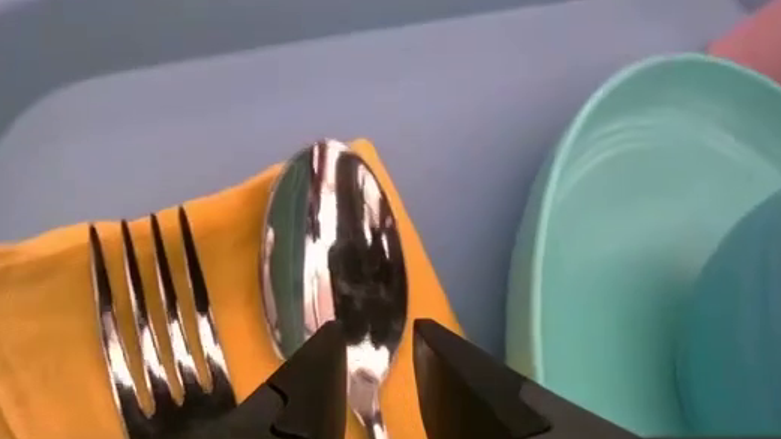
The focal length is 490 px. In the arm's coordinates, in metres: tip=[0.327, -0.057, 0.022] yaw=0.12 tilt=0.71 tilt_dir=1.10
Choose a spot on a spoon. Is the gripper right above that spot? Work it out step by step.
Spoon: pixel (335, 268)
Where the gripper would land: (323, 341)
Gap right in the picture ≈ -0.005 m (measured in the arm's xy plane; from this camera angle, the point appears right of the landing spot)
Gap up in the picture ≈ 0.017 m
Picture right, in the arm's axes = (cos(yaw), sin(yaw)) = (cos(0.12), sin(0.12)) = (0.993, 0.120)
Picture up, in the arm's axes = (-sin(yaw), cos(yaw)) = (-0.120, 0.993)
Move = gap right × picture right + gap up × picture up = -0.005 × (0.993, 0.120) + 0.017 × (-0.120, 0.993) = (-0.007, 0.016) m
Goal = tip + move = (0.327, -0.057) + (-0.007, 0.016) = (0.320, -0.041) m
Distance to move = √((-0.007)² + 0.016²) = 0.017 m
Lined up (within 0.02 m)? 0.017 < 0.02, so yes
